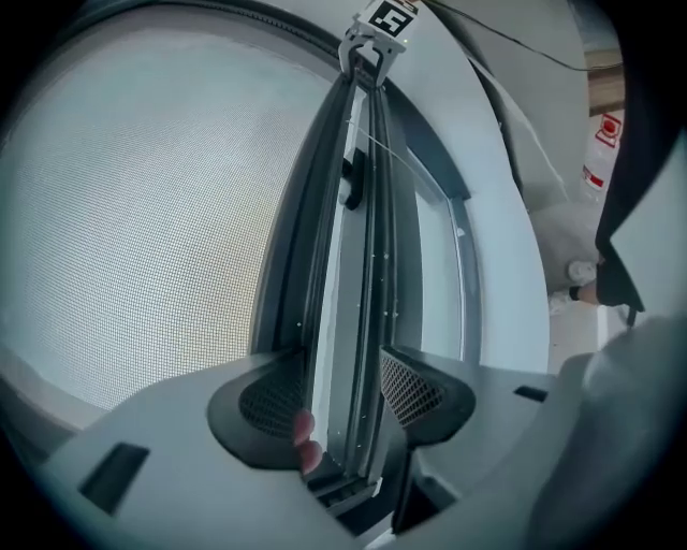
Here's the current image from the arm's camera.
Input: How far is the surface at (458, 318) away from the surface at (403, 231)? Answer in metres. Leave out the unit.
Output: 0.626
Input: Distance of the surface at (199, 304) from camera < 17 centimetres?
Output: Yes
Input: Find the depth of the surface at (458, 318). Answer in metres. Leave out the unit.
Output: 0.589
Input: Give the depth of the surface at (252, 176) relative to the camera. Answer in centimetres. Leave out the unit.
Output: 12.7
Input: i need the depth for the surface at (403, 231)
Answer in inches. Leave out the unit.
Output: 7.5
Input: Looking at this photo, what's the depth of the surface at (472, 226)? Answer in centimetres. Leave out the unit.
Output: 68.2
